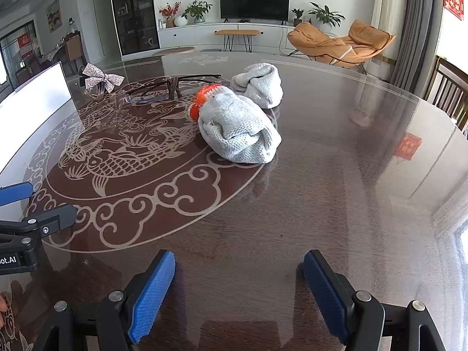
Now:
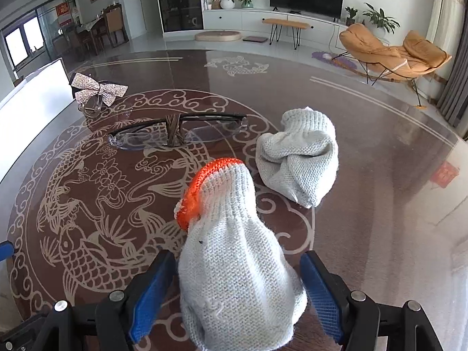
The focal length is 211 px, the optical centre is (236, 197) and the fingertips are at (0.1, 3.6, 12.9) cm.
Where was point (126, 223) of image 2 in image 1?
[148, 135]
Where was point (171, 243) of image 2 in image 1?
[185, 136]
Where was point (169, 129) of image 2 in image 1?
[171, 86]
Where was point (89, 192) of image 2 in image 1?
[111, 132]
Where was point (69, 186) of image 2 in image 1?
[89, 135]
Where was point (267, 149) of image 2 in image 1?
[237, 79]
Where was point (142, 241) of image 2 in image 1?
[163, 140]
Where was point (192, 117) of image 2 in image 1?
[186, 78]
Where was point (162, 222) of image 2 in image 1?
[175, 129]
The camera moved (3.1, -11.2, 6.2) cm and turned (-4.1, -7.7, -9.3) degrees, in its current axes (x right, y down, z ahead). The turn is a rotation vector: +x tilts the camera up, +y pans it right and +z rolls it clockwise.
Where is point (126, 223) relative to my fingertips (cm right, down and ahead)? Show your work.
Match in image 1: (148, 135)
Lens distortion: too large to triangulate
Depth by eye ≈ 14.4 cm
Right of the camera ≈ -8.4 cm
Down from the camera ≈ 1.9 cm
Offset = (right, down, depth) - fingertips = (-8.4, 1.9, 14.4) - (0.1, 3.6, 12.9) = (-8.5, -1.7, 1.5) cm
Between the fingers? no
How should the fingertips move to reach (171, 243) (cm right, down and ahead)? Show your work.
Match in image 1: (185, 136)
Lens distortion: small
With the camera's turn undone = (185, 136) rotated by (4.1, 7.7, 9.3) degrees = (225, 115)
Parallax in y = 115 - 243 = -128 px
Pixels from centre = 115 - 197 = -82 px
Depth = (focal length × move down - pixels from centre × move ahead) / parallax = (211 × (-11.2) - (-82) × 6.2) / (-128) = (-2363.2 - (-508.4)) / (-128) = -1854.8 / (-128) = 14.5 cm
Right of the camera ≈ -4.7 cm
Down from the camera ≈ 3.3 cm
Offset = (right, down, depth) - fingertips = (-4.7, 3.3, 14.5) - (0.1, 3.6, 12.9) = (-4.8, -0.3, 1.6) cm
Between the fingers? no
